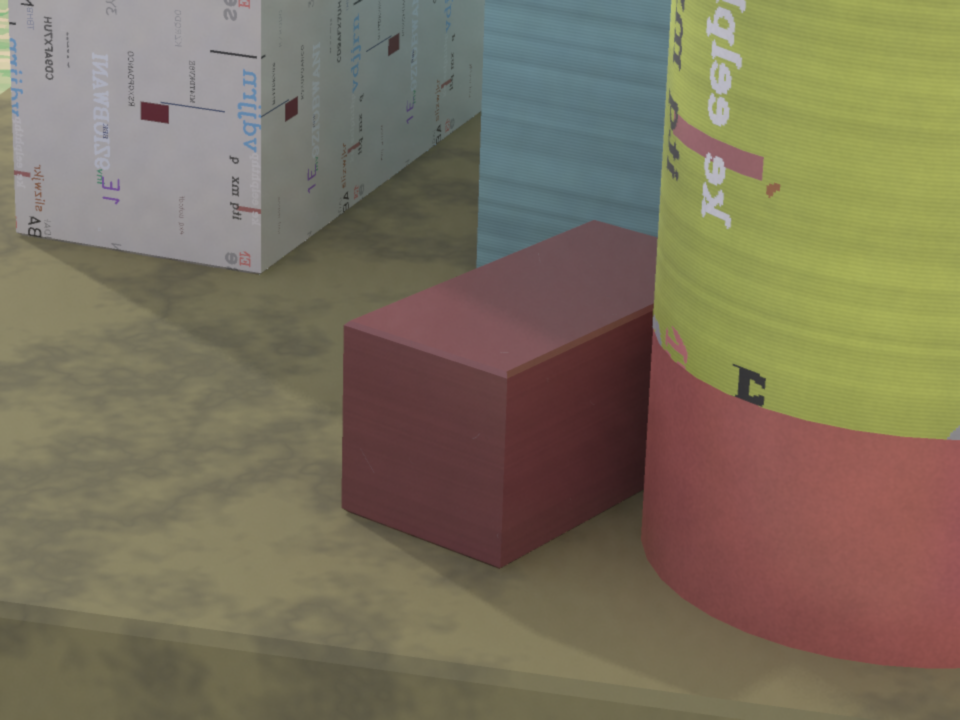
**Judging from the image, how far is the box at <504, 396> from the spot at <641, 385>?**
That's roughly 1.6 inches.

**Need depth of the box at <504, 396> from the camera.**
Roughly 17.9 inches from the viewpoint.

**Find the distance between the spot at <586, 354> and the camera.**
Depth: 18.6 inches.

**how far away is the spot at <501, 295> from the camera in this shot**
19.2 inches.

